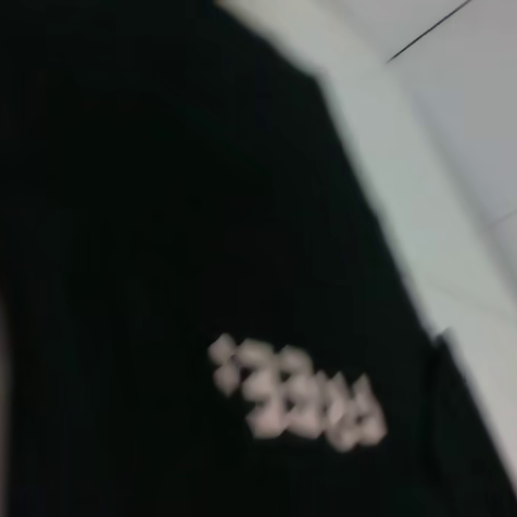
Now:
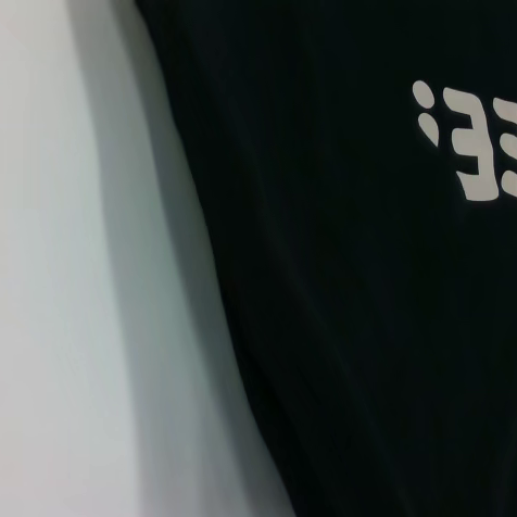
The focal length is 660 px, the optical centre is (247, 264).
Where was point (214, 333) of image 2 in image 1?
out of view
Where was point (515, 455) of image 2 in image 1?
out of view
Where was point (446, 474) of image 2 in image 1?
out of view
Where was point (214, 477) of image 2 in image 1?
out of view
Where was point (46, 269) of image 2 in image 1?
out of view
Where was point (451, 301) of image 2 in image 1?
out of view
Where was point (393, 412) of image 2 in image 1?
out of view
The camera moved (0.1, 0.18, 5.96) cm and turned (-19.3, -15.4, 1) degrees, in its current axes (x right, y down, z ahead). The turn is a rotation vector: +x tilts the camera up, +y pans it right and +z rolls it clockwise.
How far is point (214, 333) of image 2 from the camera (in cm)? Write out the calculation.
Same point in image 1: out of view, so can't triangulate
Depth ≈ 20.9 cm
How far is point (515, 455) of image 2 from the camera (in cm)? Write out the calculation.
Same point in image 1: out of view, so can't triangulate
Depth ≈ 26.9 cm
